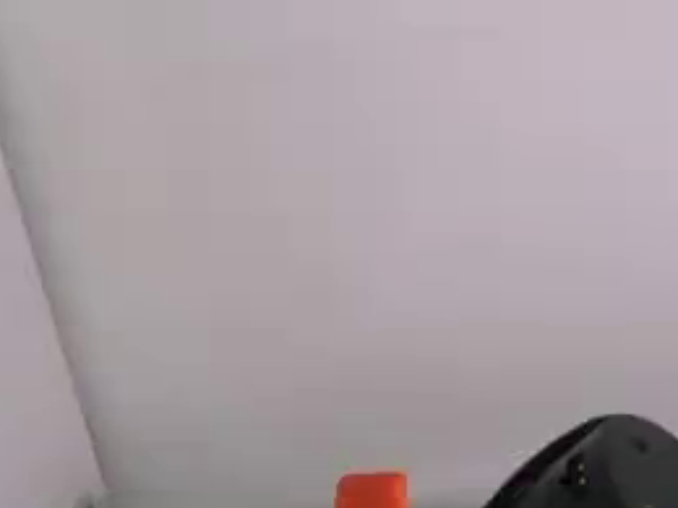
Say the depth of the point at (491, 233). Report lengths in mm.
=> 920 millimeters.
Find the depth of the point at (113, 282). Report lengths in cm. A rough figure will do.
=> That's 100 centimeters.
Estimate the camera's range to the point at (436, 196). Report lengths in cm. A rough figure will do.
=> 92 centimeters from the camera.
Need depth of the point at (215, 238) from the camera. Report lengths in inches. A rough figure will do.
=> It's roughly 38 inches from the lens.
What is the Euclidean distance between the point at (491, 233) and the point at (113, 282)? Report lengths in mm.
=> Around 366 millimeters, point to point.
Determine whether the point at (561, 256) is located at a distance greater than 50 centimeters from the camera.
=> Yes
